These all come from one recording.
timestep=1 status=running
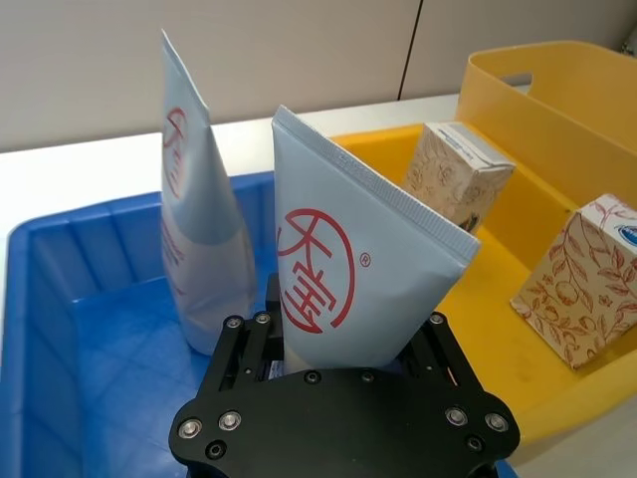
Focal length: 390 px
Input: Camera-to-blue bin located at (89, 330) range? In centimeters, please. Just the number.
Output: 25.2
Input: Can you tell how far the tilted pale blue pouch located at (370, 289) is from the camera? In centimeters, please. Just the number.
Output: 10.9
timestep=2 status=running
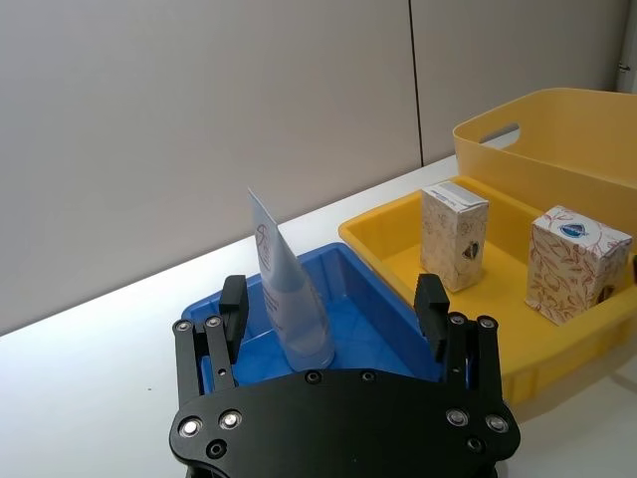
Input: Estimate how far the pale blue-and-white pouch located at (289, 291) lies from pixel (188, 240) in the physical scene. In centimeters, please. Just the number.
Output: 29.4
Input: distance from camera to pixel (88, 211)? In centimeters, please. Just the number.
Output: 46.1
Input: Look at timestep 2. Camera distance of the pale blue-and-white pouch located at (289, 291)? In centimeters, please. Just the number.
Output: 29.8
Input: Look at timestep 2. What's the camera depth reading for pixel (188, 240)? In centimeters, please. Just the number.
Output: 54.4
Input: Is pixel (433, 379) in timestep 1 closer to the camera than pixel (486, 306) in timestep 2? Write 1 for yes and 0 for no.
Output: 1
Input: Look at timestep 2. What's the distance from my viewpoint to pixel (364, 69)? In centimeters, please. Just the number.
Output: 53.0
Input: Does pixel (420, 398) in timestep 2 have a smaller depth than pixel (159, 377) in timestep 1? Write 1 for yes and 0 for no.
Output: 1
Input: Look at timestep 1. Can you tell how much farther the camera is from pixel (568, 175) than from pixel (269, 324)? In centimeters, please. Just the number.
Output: 14.1
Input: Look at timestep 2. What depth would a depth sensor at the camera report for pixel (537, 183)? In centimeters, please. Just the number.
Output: 38.6
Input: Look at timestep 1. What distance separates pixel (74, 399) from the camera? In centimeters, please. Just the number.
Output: 21.4
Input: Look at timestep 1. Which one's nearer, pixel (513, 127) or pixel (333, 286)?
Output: pixel (333, 286)
